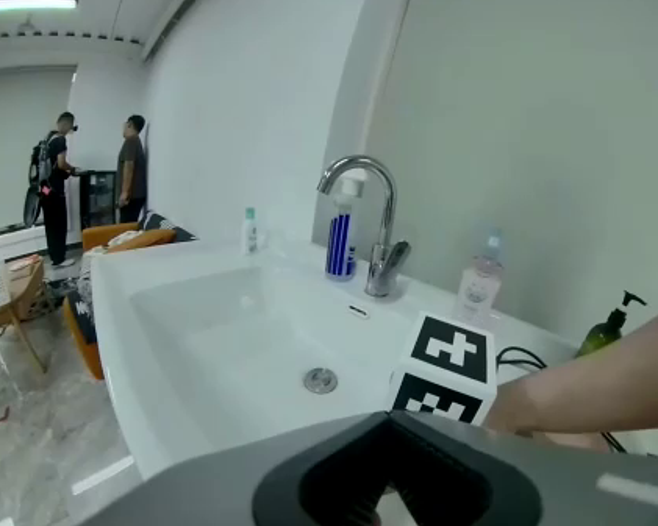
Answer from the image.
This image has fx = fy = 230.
Point to a faucet, then give the depth in mm. Return JSON. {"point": [377, 273], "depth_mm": 451}
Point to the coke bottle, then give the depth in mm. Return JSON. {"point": null, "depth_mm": null}
Where in the image can you see a dark pump bottle? Return JSON. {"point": [607, 331]}
